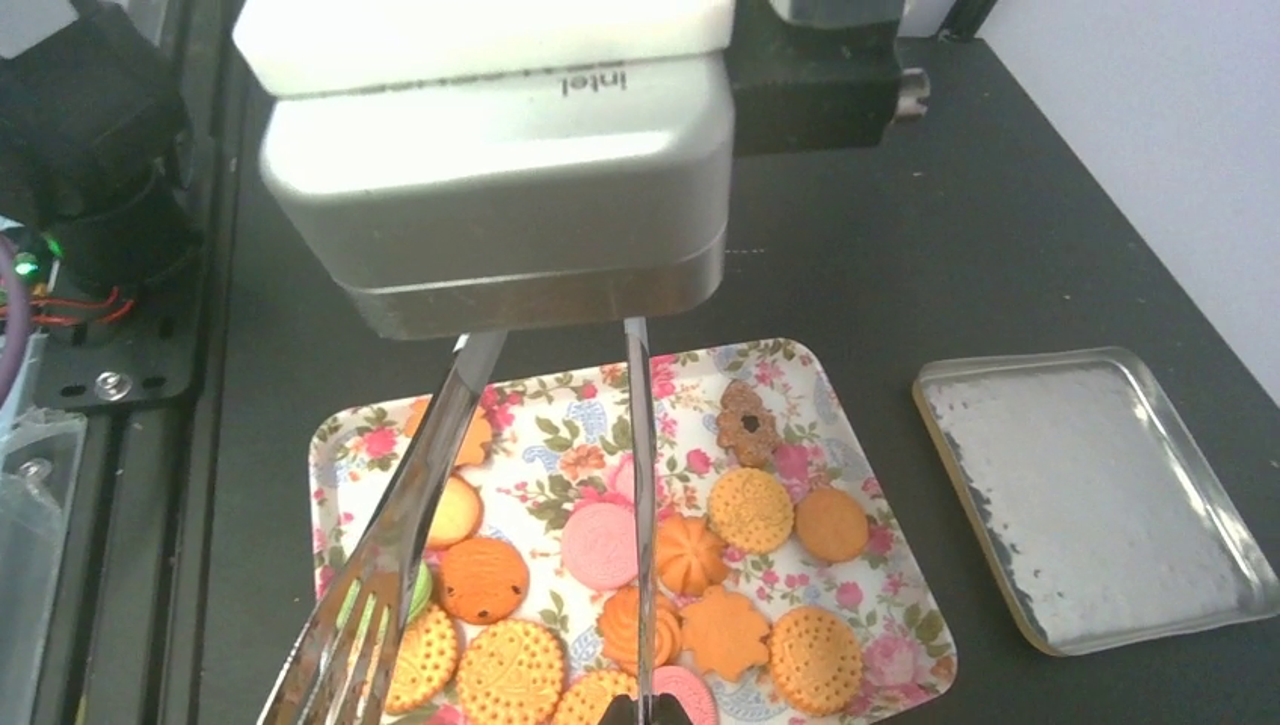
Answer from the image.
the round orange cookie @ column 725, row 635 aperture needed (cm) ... 3.8
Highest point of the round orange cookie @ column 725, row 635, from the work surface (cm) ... 1.7
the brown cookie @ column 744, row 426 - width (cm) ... 4.1
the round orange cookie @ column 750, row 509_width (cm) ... 4.8
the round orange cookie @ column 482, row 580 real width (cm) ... 4.3
